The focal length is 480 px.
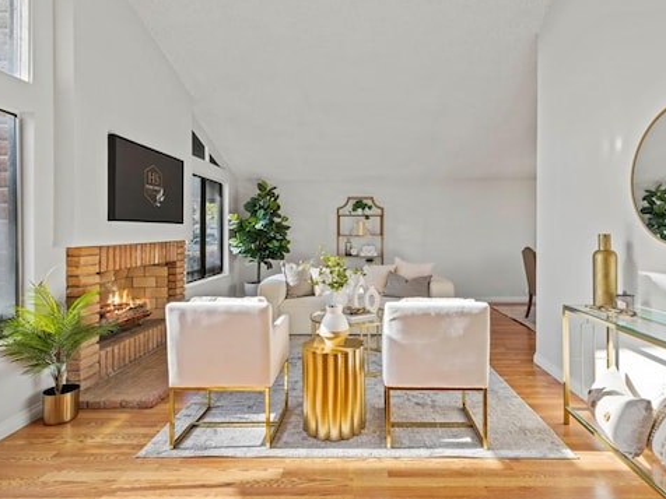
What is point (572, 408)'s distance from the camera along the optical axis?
3.01 metres

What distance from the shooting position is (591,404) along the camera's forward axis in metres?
2.75

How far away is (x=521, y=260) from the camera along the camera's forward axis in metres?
8.14

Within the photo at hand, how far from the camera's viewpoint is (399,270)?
257 inches

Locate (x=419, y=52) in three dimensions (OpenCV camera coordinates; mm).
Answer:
(885, -2017, 4827)

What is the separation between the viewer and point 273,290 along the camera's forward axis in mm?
5713

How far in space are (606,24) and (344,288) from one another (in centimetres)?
258

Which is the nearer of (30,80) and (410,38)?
(30,80)

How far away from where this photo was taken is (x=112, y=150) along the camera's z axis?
12.9 ft

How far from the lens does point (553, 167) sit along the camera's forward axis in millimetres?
4003

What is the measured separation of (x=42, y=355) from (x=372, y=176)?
225 inches

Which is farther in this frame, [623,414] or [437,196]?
[437,196]

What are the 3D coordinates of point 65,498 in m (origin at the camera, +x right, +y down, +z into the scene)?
(-1.24, 1.16, 2.37)

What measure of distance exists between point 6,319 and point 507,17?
180 inches

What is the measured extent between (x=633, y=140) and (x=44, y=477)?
3841 mm

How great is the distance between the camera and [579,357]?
3.59 m

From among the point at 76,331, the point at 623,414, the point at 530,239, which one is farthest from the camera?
the point at 530,239

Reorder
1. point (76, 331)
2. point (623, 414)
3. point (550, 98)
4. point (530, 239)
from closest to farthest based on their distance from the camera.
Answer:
point (623, 414)
point (76, 331)
point (550, 98)
point (530, 239)

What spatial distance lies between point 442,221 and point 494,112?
2.76m

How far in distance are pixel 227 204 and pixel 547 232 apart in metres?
4.99

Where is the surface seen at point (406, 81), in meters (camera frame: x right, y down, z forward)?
(0.83, -1.88, 5.30)

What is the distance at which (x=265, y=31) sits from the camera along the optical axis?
4.67m

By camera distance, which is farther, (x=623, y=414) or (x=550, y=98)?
(x=550, y=98)
